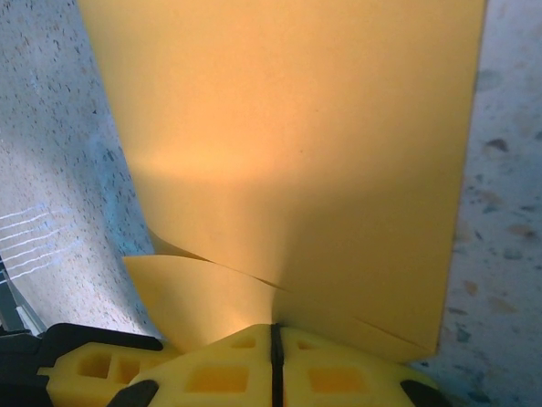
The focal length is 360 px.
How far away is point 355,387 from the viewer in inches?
2.61

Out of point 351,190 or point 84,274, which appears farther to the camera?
point 84,274

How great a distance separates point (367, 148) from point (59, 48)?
129mm

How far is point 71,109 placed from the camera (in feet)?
0.47

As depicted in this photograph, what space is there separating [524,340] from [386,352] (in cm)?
2.5

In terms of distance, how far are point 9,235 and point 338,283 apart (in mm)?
452

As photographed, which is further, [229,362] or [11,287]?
[11,287]

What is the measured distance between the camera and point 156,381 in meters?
0.06

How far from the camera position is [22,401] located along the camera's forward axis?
0.11m

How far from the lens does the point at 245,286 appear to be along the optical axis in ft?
0.32

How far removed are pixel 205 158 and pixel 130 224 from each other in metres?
0.07

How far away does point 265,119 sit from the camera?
72 mm

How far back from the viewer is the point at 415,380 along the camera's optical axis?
6.1 centimetres

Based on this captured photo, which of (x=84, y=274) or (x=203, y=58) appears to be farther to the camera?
(x=84, y=274)

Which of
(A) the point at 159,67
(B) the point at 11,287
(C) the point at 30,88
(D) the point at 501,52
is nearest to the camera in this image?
(D) the point at 501,52

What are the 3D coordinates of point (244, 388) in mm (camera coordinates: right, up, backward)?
(-5, -35, -66)

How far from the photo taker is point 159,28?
0.09 metres

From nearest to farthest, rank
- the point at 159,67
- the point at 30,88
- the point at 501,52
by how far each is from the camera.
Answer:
the point at 501,52
the point at 159,67
the point at 30,88

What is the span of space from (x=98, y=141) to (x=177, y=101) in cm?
6.2

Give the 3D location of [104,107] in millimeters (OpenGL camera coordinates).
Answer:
(-57, 33, -122)

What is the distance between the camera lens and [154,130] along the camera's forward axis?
102mm

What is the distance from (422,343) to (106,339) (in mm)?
111

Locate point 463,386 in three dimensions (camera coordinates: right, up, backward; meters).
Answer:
(0.033, -0.031, -0.060)
